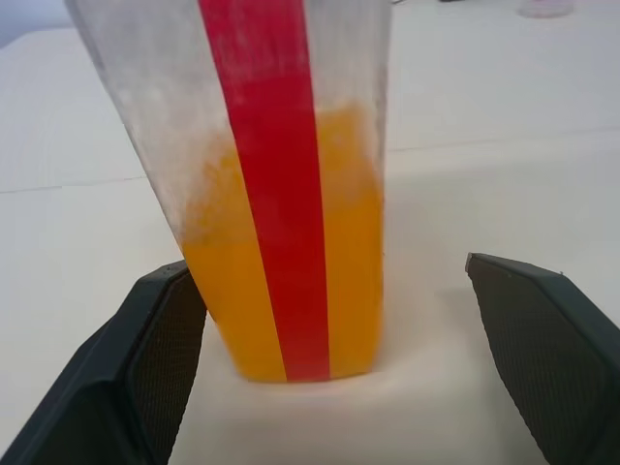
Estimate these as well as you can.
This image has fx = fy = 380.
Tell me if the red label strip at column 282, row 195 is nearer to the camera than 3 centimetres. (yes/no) no
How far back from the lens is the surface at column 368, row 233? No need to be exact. roughly 7 centimetres
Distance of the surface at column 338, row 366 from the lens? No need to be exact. roughly 10 centimetres
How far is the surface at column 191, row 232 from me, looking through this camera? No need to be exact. roughly 7 centimetres
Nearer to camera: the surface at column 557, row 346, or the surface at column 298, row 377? the surface at column 557, row 346
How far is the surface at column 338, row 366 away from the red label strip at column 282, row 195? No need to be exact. roughly 5 centimetres
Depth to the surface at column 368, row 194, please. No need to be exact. roughly 7 centimetres
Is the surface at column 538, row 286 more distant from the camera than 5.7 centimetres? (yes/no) yes
